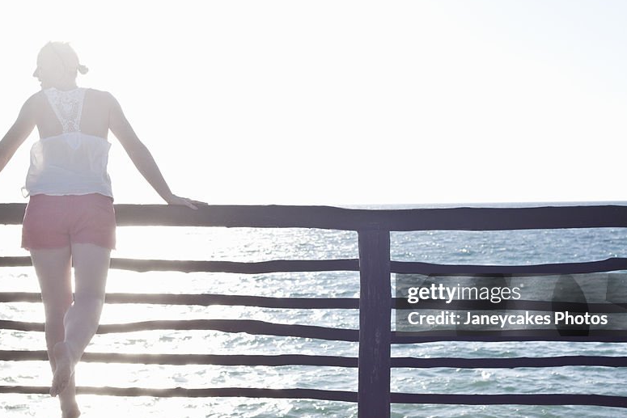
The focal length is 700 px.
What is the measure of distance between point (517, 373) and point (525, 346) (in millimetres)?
2051

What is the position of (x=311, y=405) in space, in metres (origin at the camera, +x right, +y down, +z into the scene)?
(-0.04, 3.31, 11.69)

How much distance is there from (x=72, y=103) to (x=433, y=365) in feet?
7.55

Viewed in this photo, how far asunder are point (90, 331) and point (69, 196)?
63 cm

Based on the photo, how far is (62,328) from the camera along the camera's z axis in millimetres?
3417

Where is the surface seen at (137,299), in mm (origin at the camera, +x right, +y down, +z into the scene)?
(-1055, 543, 4163)

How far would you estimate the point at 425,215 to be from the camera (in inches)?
140

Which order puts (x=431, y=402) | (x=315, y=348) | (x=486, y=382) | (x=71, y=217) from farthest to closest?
(x=315, y=348) > (x=486, y=382) > (x=431, y=402) > (x=71, y=217)

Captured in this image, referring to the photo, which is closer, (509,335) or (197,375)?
(509,335)

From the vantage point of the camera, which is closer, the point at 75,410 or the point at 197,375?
the point at 75,410

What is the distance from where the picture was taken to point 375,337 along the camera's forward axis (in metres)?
3.55

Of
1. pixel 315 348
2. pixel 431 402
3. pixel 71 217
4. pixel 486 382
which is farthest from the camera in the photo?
pixel 315 348

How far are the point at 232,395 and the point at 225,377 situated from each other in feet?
32.4

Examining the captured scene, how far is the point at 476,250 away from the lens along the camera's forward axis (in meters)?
49.4

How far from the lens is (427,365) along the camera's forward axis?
368cm

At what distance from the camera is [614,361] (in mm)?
3906

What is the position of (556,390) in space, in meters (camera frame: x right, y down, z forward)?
(4.34, 3.24, 12.41)

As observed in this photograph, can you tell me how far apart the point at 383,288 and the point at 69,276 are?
155 cm

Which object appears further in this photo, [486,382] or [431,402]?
[486,382]

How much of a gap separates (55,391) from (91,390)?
1.15m

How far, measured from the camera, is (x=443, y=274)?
3.96 m

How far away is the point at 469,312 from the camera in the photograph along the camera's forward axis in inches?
157

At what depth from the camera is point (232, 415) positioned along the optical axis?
1115 centimetres
